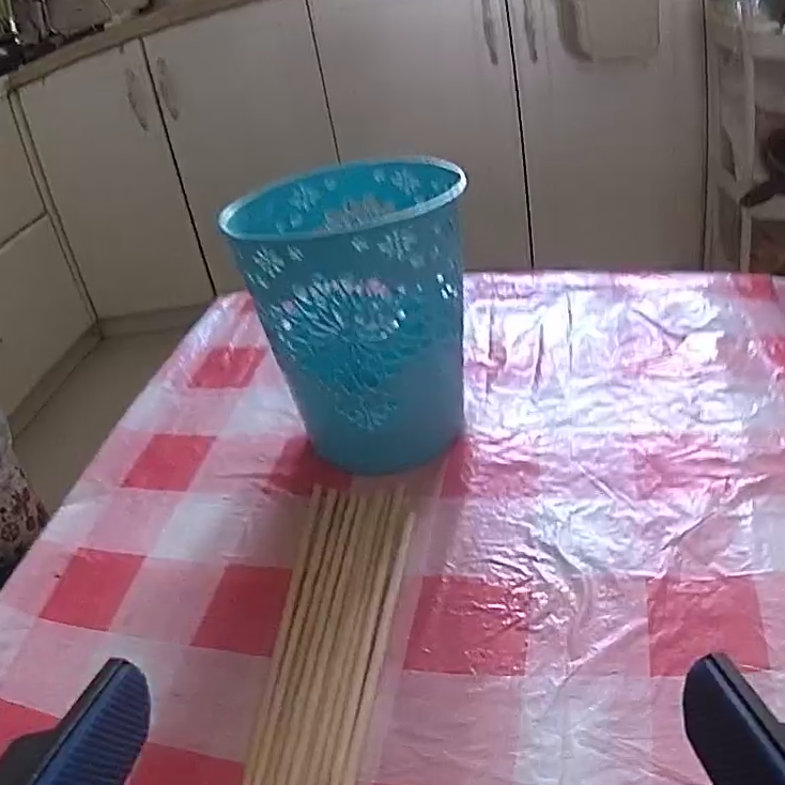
Is the blue perforated cup located at (347, 256) small enough across to fit a 7 centimetres opening?
No.
Order the blue perforated cup located at (347, 256) and the red-and-white checked cloth located at (661, 487) by distance to the camera: which is closest?
The blue perforated cup.
